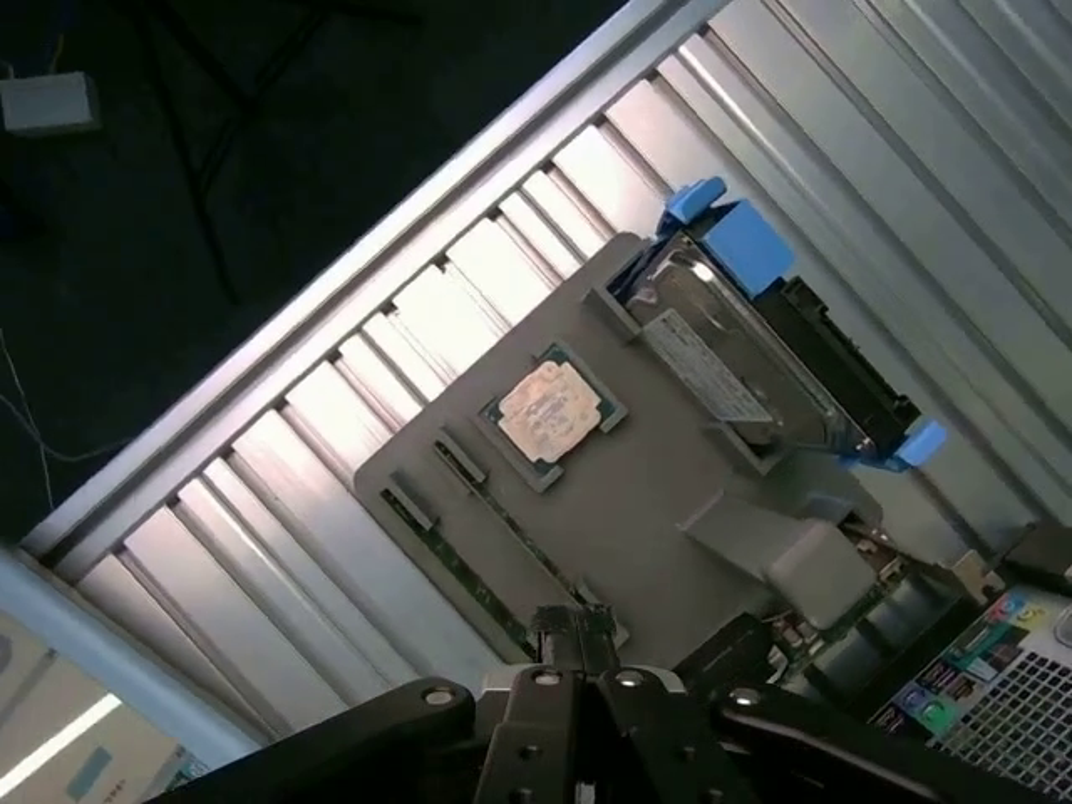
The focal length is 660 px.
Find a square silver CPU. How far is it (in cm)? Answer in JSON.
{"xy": [551, 412], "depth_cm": 34.5}
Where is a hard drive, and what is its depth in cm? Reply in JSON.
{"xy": [754, 350], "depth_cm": 22.9}
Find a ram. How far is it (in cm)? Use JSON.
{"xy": [456, 463], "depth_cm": 33.7}
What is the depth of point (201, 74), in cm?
117.0
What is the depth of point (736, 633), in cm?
31.9
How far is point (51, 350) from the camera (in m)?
1.175
